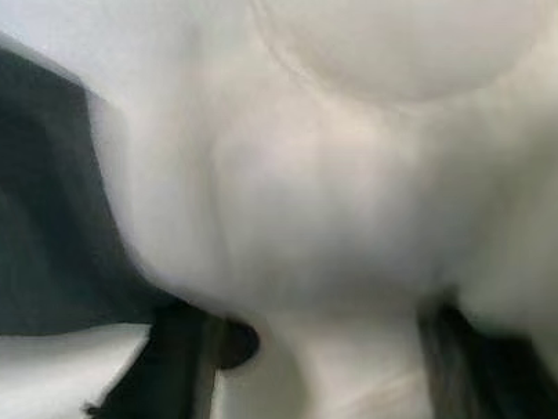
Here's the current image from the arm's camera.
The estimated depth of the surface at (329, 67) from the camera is 71 millimetres.
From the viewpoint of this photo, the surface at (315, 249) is 79 millimetres away.
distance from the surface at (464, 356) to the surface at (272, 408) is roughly 50 millimetres
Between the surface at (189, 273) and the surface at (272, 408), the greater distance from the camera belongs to the surface at (272, 408).
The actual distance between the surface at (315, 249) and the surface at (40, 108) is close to 44 millimetres.
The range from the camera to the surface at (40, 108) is 80 millimetres.
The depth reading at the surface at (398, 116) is 71 millimetres.
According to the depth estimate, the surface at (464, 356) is 74 millimetres from the camera.
